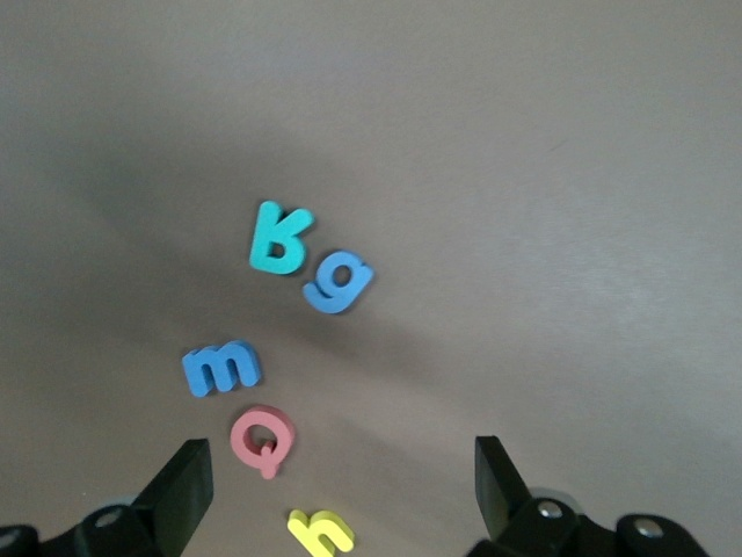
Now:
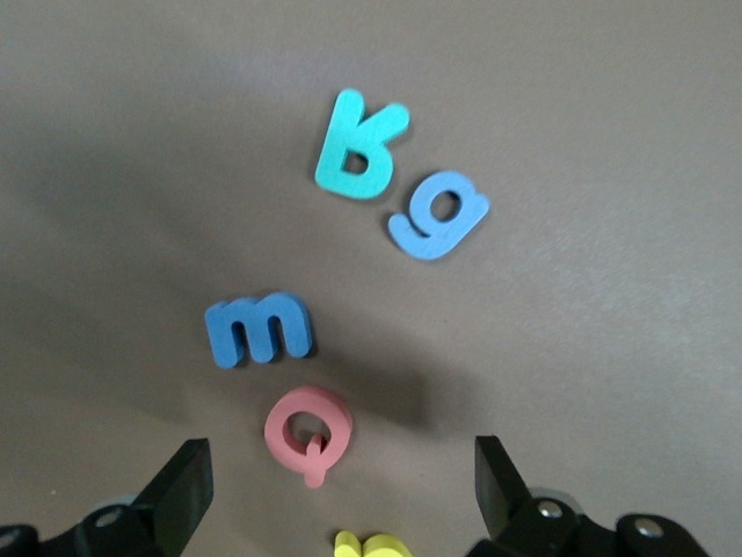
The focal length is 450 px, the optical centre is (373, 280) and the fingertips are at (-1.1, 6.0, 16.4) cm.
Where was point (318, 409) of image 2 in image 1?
[268, 422]
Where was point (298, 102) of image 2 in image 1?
[234, 209]
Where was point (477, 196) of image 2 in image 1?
[362, 268]
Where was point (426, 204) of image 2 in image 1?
[327, 275]
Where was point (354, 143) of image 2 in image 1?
[274, 237]
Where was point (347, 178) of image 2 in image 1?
[271, 260]
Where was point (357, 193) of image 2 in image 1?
[280, 270]
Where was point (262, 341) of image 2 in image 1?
[224, 377]
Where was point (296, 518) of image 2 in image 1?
[258, 502]
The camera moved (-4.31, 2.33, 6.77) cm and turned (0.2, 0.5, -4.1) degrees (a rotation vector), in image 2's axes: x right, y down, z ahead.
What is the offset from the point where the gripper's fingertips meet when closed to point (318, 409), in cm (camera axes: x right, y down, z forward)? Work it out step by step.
Match in image 1: (268, 422)
Lens distortion: small
With the camera's turn undone = (268, 422) rotated by (-0.2, -0.5, 4.1) degrees = (254, 416)
Shift in x = 254 - 318 = -64 px
Pixels from centre = 254 - 373 = -119 px
Depth = (focal length × move right - pixels from centre × move ahead) / shift = (450 × (-4.31) - (-119) × 6.77) / (-64) = (-1939.5 - (-805.63)) / (-64) = -1133.87 / (-64) = 17.7 cm
Right of the camera = (x - centre x) × depth / focal length = (318 - 373) × 17.7 / 450 = -2.2 cm
Down from the camera = (y - centre y) × depth / focal length = (409 - 280) × 17.7 / 450 = 5.1 cm
Offset = (right, down, depth) - fingertips = (-2.2, 5.1, 17.7) - (-1.1, 6.0, 16.4) = (-1.1, -0.9, 1.3) cm
Is that point where the fingertips would close? maybe
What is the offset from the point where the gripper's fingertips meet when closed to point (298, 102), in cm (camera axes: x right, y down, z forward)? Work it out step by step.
Match in image 1: (234, 209)
Lens distortion: small
With the camera's turn undone = (234, 209) rotated by (-0.2, -0.5, 4.1) degrees = (235, 201)
Shift in y = 201 - 102 = 99 px
Pixels from centre = 201 - 280 = -79 px
Depth = (focal length × move down - pixels from centre × move ahead) / shift = (450 × 2.33 - (-79) × 6.77) / 99 = (1048.5 - (-534.83)) / 99 = 1583.33 / 99 = 16.0 cm
Right of the camera = (x - centre x) × depth / focal length = (298 - 373) × 16.0 / 450 = -2.7 cm
Down from the camera = (y - centre y) × depth / focal length = (102 - 280) × 16.0 / 450 = -6.3 cm
Offset = (right, down, depth) - fingertips = (-2.7, -6.3, 16.0) - (-1.1, 6.0, 16.4) = (-1.6, -12.3, -0.4) cm
Is that point where the fingertips would close? no
